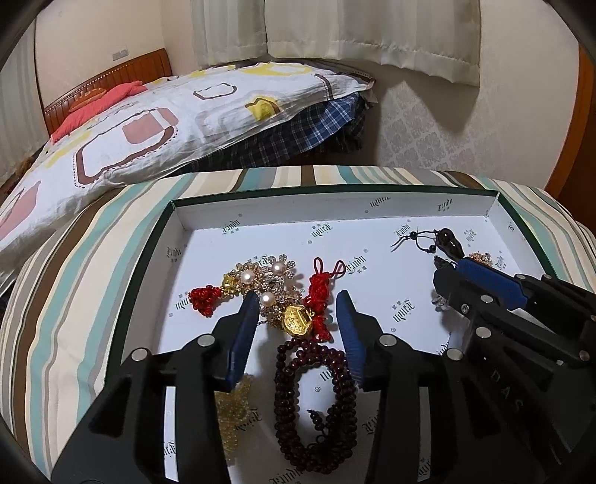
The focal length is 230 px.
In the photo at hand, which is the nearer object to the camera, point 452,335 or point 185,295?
point 452,335

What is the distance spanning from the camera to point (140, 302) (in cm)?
12.2

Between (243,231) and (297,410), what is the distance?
144 mm

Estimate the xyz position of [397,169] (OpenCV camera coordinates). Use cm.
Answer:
(14.5, -10.2, 30.0)

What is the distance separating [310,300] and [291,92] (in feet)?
1.893

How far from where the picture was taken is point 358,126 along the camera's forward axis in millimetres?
799

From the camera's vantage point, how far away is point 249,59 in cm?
85.8

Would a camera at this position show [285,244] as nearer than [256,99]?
Yes

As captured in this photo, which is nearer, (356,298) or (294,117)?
(356,298)

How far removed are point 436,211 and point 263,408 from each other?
217 mm

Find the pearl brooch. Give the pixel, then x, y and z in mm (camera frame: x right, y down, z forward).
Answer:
(266, 282), at (-20, 27, 143)

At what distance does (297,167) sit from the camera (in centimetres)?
30.9

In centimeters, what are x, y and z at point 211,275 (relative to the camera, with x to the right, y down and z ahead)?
(-6.5, 2.7, 16.3)

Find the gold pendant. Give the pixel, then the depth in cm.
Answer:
(297, 318), 12.9 cm

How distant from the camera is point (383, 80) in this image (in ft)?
2.086

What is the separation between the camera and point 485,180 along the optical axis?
0.285 metres

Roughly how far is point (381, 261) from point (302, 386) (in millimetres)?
106

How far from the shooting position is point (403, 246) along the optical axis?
176mm

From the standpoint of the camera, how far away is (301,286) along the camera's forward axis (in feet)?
0.513
